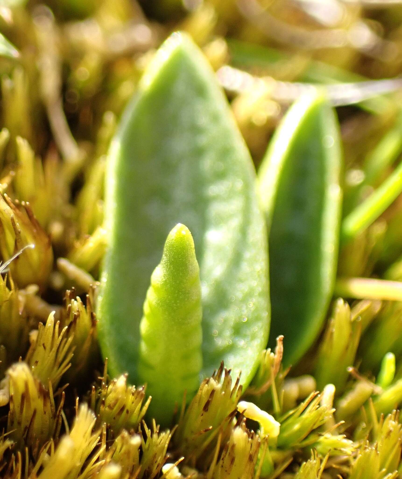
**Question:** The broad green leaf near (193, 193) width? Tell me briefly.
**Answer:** Somewhere near 0.9 centimeters.

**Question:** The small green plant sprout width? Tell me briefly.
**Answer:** Somewhere near 0.3 centimeters.

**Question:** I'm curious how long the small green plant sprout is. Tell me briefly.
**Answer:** Somewhere around 1.1 centimeters.

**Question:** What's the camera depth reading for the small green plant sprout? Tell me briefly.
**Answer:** Around 3.9 centimeters.

